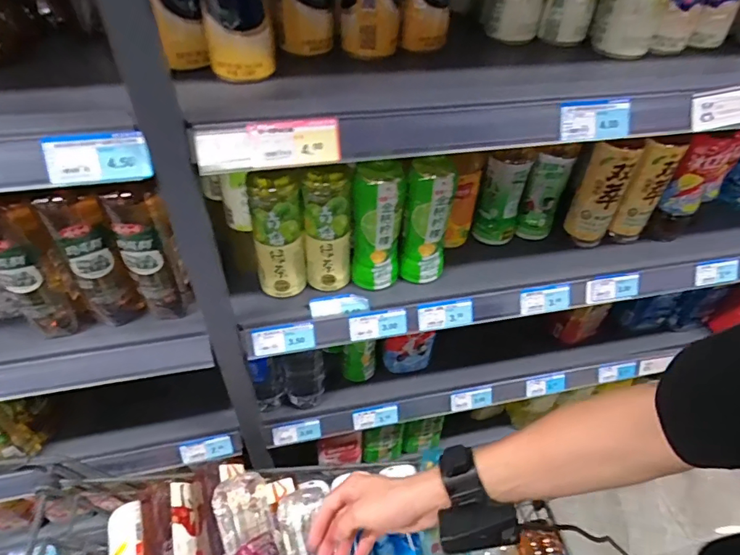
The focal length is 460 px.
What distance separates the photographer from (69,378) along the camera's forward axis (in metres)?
0.565

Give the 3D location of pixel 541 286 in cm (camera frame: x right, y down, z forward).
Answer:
(24.8, 1.3, 65.9)

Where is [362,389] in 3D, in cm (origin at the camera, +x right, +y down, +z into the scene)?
(-1.4, 19.8, 80.9)

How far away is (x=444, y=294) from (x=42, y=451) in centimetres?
67.0

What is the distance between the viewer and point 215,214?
2.177 ft

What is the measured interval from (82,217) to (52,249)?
0.181 feet

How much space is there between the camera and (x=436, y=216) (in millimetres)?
576

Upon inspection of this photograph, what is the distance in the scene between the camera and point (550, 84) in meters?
0.455

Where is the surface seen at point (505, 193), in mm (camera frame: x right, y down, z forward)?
(198, -122, 664)

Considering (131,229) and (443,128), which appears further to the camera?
(131,229)

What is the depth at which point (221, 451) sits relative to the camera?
2.453 feet

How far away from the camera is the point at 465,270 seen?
2.210 feet

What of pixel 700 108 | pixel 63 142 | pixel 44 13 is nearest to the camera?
pixel 63 142

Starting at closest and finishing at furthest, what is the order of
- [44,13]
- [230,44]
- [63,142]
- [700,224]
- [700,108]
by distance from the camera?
[63,142] < [230,44] < [700,108] < [44,13] < [700,224]

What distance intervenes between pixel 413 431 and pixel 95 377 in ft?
1.981

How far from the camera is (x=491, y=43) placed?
585mm

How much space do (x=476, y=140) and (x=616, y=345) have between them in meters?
0.656

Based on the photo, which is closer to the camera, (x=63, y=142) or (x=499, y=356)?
(x=63, y=142)

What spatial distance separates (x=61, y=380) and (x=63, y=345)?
4.2cm

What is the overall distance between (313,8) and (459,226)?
0.353 meters

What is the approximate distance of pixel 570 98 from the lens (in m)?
0.461

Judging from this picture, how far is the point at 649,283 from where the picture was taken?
694mm

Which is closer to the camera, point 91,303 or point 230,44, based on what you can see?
point 230,44
